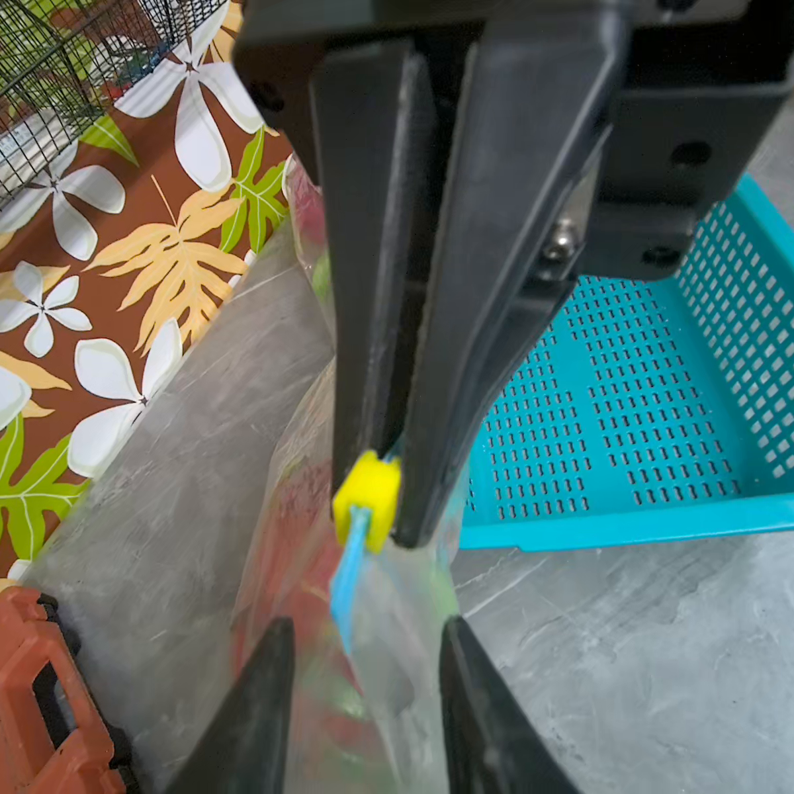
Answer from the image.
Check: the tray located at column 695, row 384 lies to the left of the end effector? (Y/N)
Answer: N
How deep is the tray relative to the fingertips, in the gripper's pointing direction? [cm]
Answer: 26.5 cm
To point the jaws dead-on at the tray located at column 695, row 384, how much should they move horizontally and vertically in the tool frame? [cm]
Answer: 27.1 cm right / 7.0 cm down
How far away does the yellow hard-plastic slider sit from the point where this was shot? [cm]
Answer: 7.5 cm
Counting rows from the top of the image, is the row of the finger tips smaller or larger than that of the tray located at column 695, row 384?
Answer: larger
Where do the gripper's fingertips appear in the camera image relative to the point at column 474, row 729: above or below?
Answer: above
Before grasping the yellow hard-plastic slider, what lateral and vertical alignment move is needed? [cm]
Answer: 0.0 cm right / 3.9 cm up
